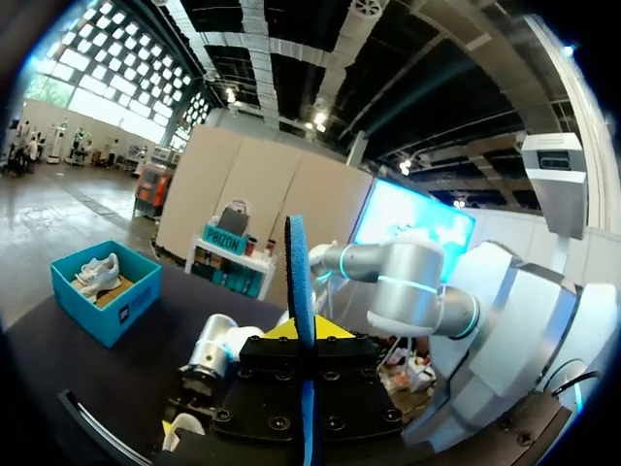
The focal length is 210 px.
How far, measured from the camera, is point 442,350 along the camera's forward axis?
0.41 meters

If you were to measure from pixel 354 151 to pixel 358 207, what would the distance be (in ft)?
15.73

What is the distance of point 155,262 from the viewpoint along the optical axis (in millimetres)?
847

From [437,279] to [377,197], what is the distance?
1.66 metres

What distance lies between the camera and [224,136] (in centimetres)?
215.7

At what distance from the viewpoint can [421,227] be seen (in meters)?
1.63

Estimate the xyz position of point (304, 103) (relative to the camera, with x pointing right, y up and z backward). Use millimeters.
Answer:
(-157, 4417, -5720)

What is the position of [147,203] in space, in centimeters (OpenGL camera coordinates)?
(-330.4, 70.6, -322.1)

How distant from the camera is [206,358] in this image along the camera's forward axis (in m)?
0.37

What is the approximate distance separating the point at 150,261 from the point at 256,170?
1.78 m

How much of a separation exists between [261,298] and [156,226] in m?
3.05

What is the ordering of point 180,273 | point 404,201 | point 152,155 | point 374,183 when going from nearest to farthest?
point 180,273
point 404,201
point 374,183
point 152,155

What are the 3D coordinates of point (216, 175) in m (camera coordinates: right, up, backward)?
(-1.096, 0.744, -2.193)

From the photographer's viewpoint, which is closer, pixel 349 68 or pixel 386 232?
pixel 386 232

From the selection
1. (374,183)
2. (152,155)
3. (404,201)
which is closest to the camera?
(404,201)

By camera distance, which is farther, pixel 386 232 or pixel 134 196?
pixel 134 196

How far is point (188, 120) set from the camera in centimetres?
585.5

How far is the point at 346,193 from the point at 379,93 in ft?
13.33

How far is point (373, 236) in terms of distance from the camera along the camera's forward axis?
6.210 feet

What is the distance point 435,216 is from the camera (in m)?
1.56

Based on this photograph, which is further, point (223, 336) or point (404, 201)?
point (404, 201)

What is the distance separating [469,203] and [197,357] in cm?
804.5

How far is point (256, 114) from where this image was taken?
23.042 ft
